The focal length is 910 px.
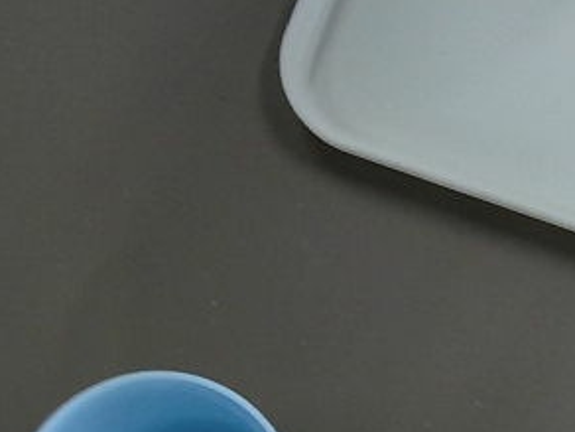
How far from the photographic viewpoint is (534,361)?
0.313 metres

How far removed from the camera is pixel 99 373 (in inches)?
12.74

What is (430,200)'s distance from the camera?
33.1cm

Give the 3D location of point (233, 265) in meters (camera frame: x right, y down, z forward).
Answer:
(-0.019, 0.018, 0.330)

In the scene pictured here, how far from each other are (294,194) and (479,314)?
80mm

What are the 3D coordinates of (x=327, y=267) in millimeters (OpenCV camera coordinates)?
(15, 19, 327)

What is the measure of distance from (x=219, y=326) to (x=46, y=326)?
2.44 inches

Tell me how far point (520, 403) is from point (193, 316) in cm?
12.0

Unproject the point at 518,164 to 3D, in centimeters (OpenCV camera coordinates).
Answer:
(8.4, -1.9, 33.1)

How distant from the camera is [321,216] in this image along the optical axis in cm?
33.3

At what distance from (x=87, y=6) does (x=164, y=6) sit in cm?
2.9

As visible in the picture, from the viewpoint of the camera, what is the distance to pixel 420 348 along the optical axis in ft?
1.041

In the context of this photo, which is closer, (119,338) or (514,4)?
(119,338)

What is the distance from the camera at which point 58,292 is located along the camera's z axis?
1.090 feet

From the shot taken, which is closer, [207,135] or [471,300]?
[471,300]

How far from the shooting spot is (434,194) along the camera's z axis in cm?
33.2

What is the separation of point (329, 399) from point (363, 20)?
143mm

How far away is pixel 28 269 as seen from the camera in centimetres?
33.5

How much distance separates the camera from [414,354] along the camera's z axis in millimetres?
317

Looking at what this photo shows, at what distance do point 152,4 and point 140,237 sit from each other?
9.1 cm

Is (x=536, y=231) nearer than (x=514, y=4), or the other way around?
(x=536, y=231)
